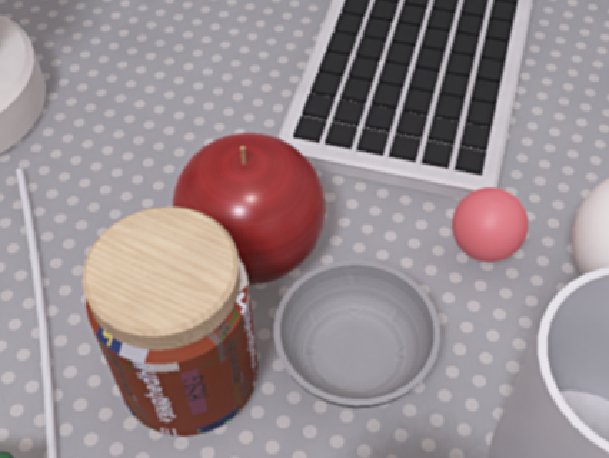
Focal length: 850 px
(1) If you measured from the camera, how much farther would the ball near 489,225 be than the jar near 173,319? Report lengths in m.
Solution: approx. 0.104 m
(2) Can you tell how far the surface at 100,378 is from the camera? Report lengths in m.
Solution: approx. 0.421 m
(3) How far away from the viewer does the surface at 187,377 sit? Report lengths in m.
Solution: approx. 0.350 m
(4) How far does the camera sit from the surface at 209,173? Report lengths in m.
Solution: approx. 0.408 m
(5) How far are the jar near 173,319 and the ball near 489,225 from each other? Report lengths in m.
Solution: approx. 0.182 m
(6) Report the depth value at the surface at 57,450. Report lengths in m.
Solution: approx. 0.399 m
